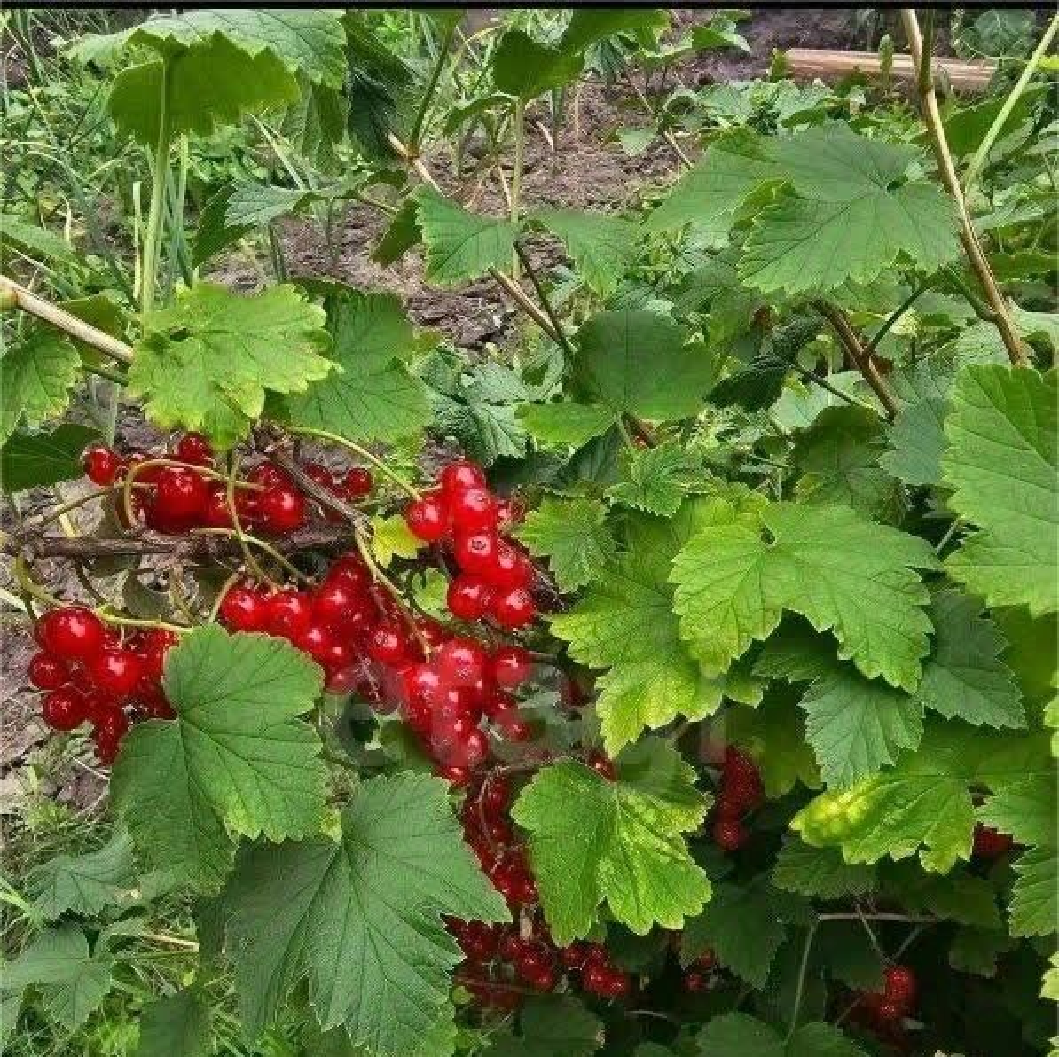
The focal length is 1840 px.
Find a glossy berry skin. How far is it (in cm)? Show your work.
Pixel: (71, 632)
Edges: (38, 628), (101, 635)
Span in the image = sqrt((101 - 38)**2 + (635 - 628)**2) = 63 px
Actual span ~ 1.1 cm
Depth = focal length * actual span / span in the image = 1840 * 1.1 / 63 = 32.1 cm
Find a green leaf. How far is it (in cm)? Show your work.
Pixel: (362, 916)
Edges: (249, 1036), (454, 820)
Span in the image = sqrt((454 - 249)**2 + (1036 - 820)**2) = 298 px
Actual span ~ 5.2 cm
Depth = focal length * actual span / span in the image = 1840 * 5.2 / 298 = 32.1 cm
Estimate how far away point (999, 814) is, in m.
0.303
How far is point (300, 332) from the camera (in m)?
0.302
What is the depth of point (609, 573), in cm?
32.6
